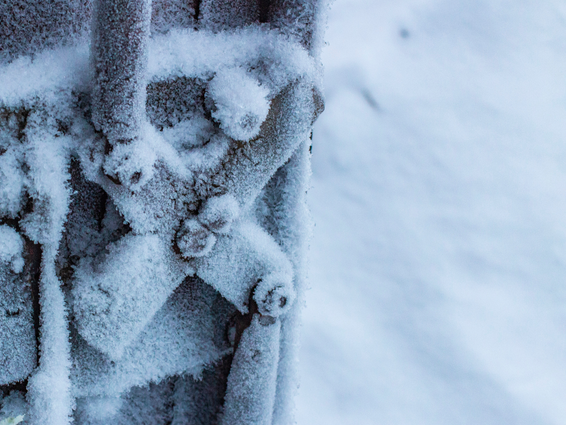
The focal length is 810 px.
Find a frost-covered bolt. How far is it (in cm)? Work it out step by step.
Location: (237, 103)
Edges: (222, 70), (253, 137)
Apparent size = sqrt((253 - 222)^2 + (137 - 70)^2) = 74 px
Real size: about 3.3 cm
Depth = focal length * real size / apparent size = 810 * 3.3 / 74 = 36.1 cm
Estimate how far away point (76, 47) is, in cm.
35.1
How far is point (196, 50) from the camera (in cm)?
36.8
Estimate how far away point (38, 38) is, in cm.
34.5
